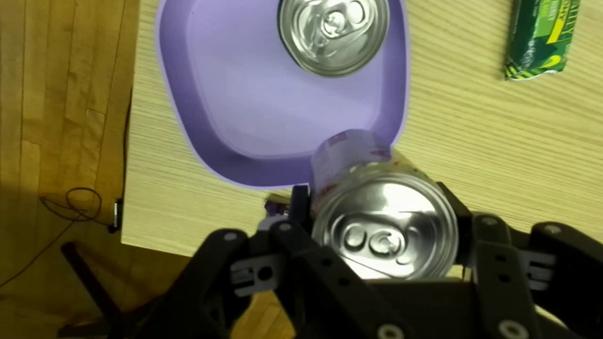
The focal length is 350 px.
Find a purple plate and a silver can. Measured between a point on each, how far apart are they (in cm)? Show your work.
Purple plate: pixel (260, 109), depth ≈ 29.9 cm
Silver can: pixel (333, 29), depth ≈ 17.2 cm
Difference in the image plane ≈ 5.5 cm
Depth difference = 29.9 - 17.2 = 12.7 cm
Distance = √(difference in the image plane² + depth difference²) = √(5.5² + 12.7²) = 13.8 cm
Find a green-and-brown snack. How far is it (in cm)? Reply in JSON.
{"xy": [543, 25], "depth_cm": 25.6}
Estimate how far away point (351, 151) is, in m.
0.159
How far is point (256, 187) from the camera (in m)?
0.304
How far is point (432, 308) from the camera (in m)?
0.087
